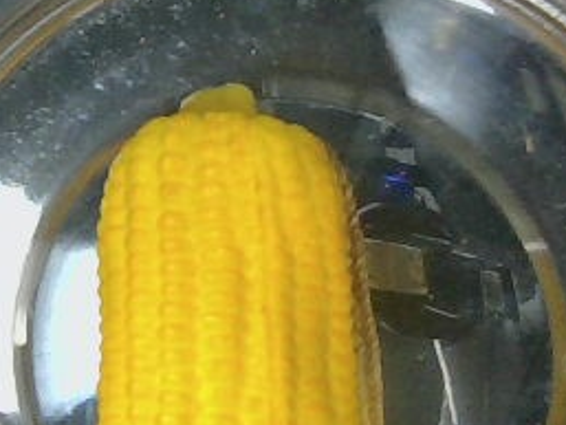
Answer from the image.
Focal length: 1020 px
Prompt: Which of the spot at pixel (247,263) and the spot at pixel (434,117) is at the greater distance from the camera?
Response: the spot at pixel (434,117)

Prompt: Which is the closer of the two, the spot at pixel (373,423) or the spot at pixel (53,150)?
Response: the spot at pixel (373,423)

Prompt: Estimate how far from the lens the spot at pixel (64,401) is. No need to be exact. Write numbers in words.
Response: twenty-six centimetres

Prompt: I'd like to know the distance between the spot at pixel (64,401) and the spot at pixel (373,423). No need to be exact. Write numbers in words.
Response: nine centimetres

